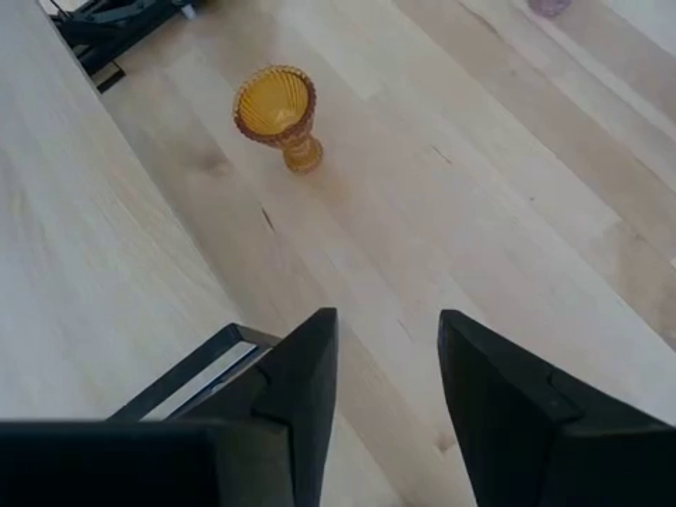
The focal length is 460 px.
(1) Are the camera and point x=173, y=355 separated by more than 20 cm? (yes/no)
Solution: Yes.
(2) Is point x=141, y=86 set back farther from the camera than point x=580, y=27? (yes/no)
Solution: Yes.
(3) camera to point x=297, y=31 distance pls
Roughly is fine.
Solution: Around 49 cm.
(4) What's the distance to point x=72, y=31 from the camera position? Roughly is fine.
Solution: That's 49 cm.
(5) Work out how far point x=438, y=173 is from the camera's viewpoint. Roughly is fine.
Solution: The depth is 41 cm.
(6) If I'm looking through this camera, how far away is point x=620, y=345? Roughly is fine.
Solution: It's roughly 35 cm from the lens.
